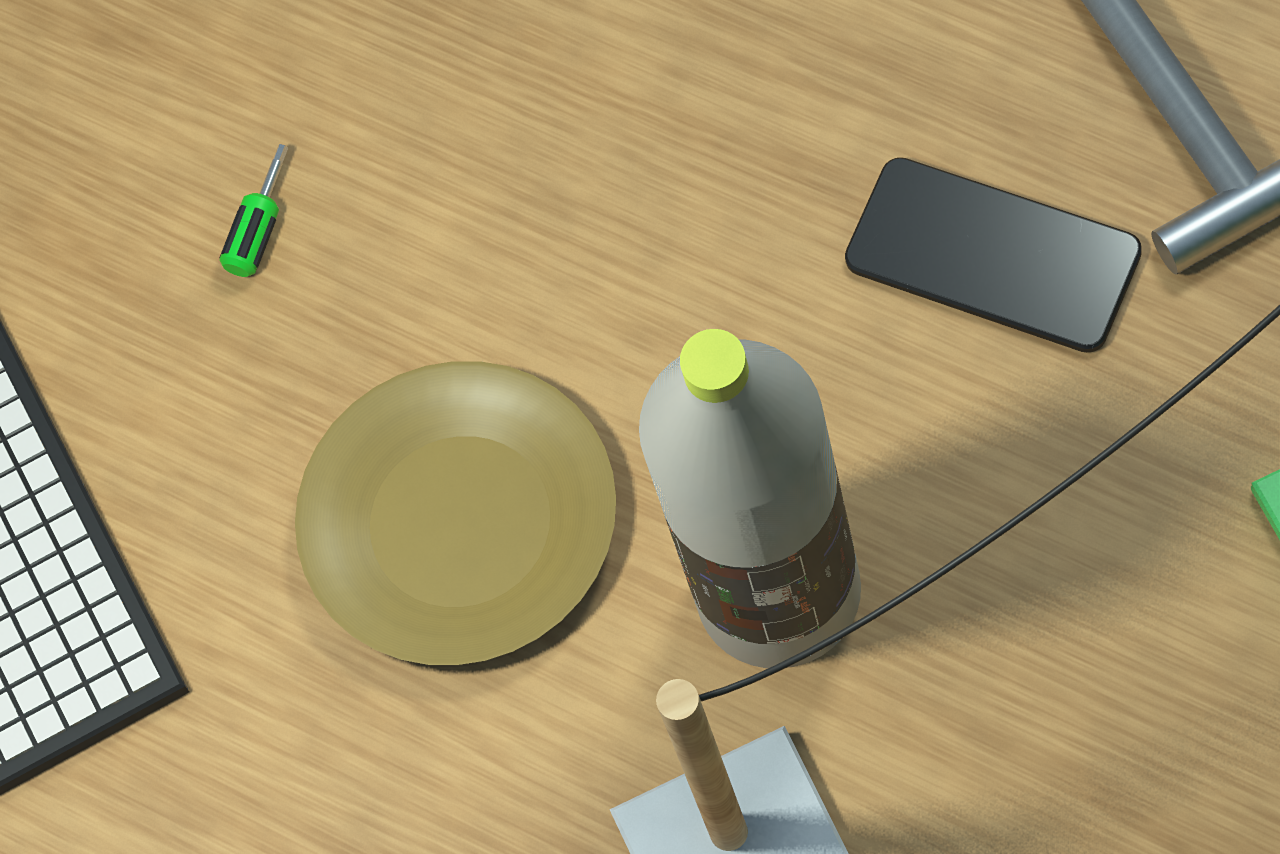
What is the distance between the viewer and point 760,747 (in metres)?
1.976

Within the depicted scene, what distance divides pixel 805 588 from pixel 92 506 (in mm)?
418

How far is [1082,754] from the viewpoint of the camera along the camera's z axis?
1968mm

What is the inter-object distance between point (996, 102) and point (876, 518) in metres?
0.253

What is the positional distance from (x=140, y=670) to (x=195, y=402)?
0.163 metres

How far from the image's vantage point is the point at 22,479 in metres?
2.089

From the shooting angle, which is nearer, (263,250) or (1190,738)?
(1190,738)

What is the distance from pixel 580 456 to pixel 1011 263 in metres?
0.256

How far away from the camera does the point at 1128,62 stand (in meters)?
2.095

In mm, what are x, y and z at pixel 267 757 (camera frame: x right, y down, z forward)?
(-197, 175, 2025)

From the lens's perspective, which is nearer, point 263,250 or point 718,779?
point 718,779

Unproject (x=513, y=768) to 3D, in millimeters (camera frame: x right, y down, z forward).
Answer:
(-66, 179, 2005)

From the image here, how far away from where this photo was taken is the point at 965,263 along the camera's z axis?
207.1 cm

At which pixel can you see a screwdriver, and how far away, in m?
(253, 225), 2.121 m

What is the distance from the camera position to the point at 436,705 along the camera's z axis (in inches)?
79.67

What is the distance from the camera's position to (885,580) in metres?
2.017

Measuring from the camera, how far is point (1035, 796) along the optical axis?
6.438ft

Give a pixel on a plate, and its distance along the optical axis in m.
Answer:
[455, 513], 2.059 m

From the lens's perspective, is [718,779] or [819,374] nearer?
[718,779]
